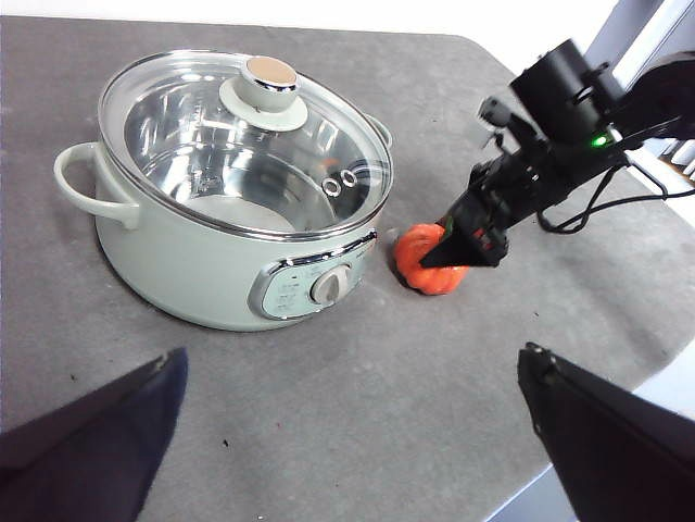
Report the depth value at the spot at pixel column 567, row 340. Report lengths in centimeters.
58.0 cm.
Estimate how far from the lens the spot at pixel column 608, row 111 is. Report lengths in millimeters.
405 mm.
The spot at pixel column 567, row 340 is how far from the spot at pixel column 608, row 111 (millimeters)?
281 mm.
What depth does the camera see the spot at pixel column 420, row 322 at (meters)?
0.527 m.
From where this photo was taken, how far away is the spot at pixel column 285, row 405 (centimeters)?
41.8 cm.
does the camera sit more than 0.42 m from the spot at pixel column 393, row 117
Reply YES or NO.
YES.
